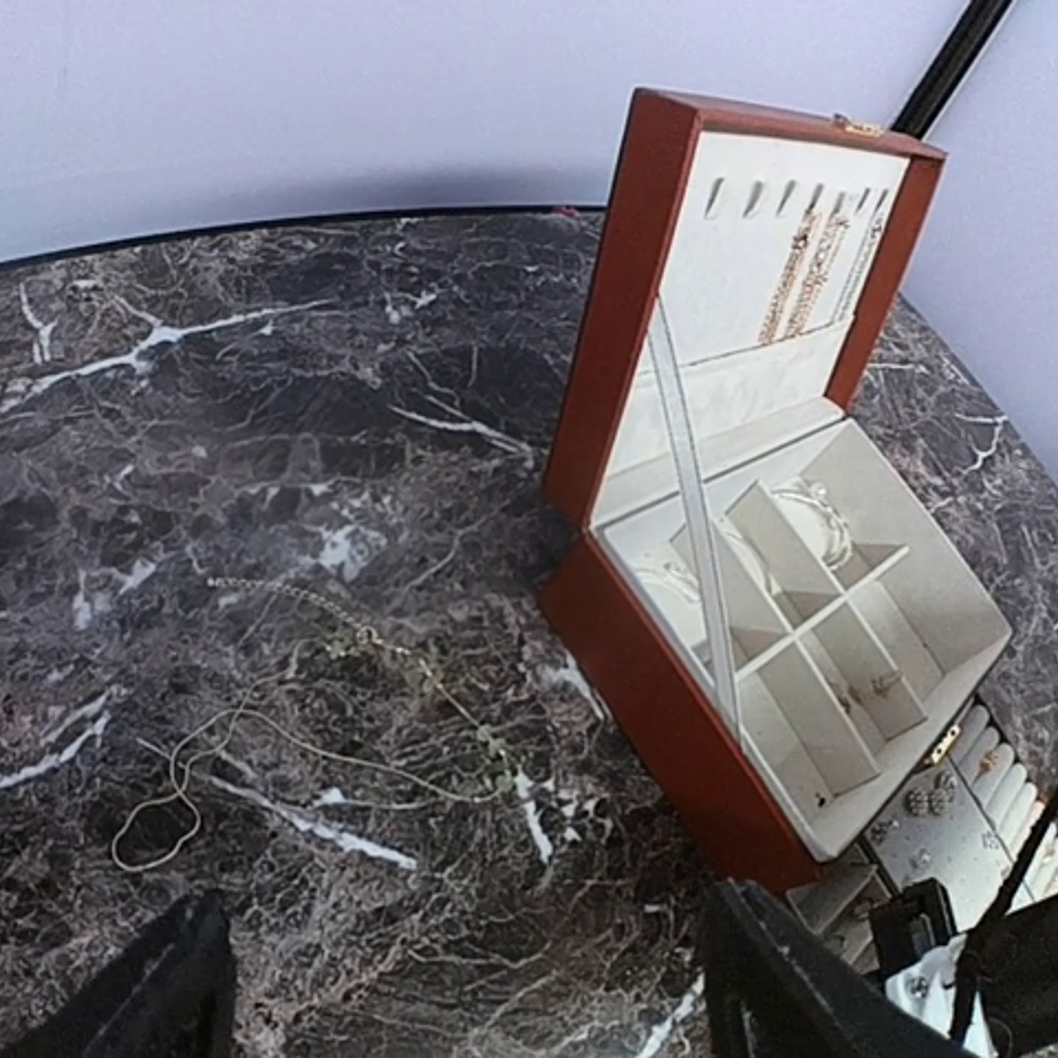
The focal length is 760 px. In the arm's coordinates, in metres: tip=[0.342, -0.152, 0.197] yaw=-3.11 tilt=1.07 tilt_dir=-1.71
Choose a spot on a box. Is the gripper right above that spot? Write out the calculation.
Box: pixel (776, 622)
Spot straight below the gripper: (319, 976)
Offset right in the image ≈ 0.202 m
Offset up in the image ≈ 0.154 m
Image right, in the arm's axes = (cos(yaw), sin(yaw)) = (cos(-3.11), sin(-3.11)) = (-1.000, -0.032)
Image up, in the arm's axes = (-sin(yaw), cos(yaw)) = (0.032, -1.000)
Move = offset right * image right + offset up * image up = 0.202 * (-1.000, -0.032) + 0.154 * (0.032, -1.000) = (-0.197, -0.160) m
New position = tip + move = (0.342, -0.152) + (-0.197, -0.160) = (0.145, -0.312) m
Distance to move = sqrt((-0.197)^2 + (-0.160)^2) = 0.254 m
Lined up (within 0.02 m)? 0.254 >= 0.02, so no
